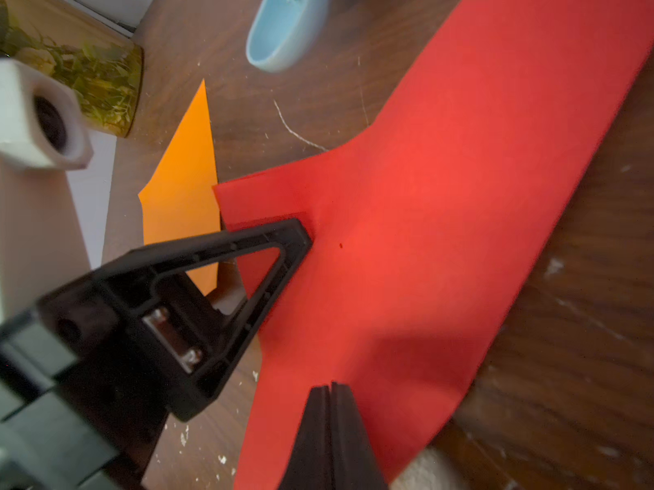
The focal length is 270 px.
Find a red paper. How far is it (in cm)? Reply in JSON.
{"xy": [429, 208], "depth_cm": 9.5}
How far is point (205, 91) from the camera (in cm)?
25.7
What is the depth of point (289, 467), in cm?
6.0
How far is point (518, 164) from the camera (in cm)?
7.9
